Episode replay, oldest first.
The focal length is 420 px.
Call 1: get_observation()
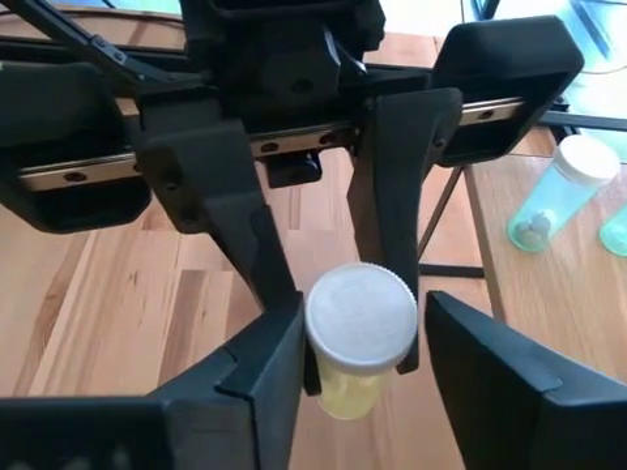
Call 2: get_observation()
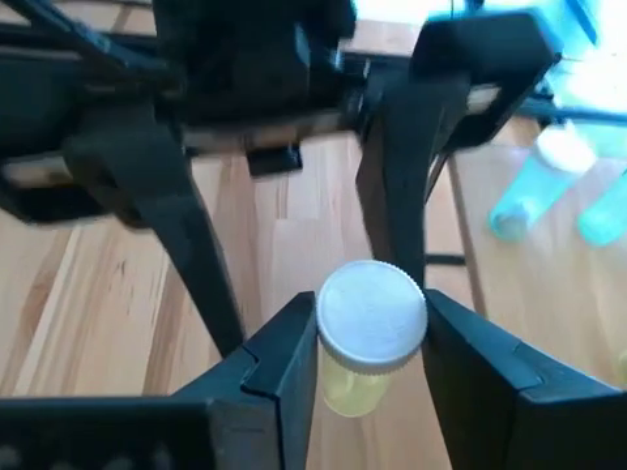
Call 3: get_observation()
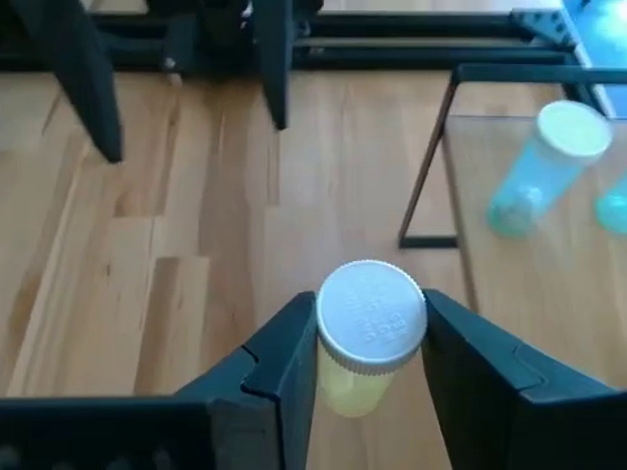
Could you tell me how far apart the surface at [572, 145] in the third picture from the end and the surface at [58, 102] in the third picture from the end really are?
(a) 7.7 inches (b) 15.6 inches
a
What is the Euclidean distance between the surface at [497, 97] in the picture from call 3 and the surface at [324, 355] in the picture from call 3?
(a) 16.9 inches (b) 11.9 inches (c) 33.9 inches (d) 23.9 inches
a
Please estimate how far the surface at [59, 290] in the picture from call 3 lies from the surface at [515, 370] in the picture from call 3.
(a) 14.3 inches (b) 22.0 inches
a
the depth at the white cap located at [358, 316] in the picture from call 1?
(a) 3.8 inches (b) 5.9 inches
a
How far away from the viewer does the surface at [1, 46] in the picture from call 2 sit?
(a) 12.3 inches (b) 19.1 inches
b
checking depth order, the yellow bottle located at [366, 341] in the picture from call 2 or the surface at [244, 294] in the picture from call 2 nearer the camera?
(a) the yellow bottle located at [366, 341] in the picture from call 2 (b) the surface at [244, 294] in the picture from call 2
a
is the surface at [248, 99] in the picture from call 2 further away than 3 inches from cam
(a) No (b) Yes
b
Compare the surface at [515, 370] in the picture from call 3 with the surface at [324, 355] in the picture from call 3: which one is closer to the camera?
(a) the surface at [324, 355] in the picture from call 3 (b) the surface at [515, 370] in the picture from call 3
b
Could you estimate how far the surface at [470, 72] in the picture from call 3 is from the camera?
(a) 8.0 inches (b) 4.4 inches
a
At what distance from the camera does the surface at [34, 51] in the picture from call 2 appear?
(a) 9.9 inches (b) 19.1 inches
b
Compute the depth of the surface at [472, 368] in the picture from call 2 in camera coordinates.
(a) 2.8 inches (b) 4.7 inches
a
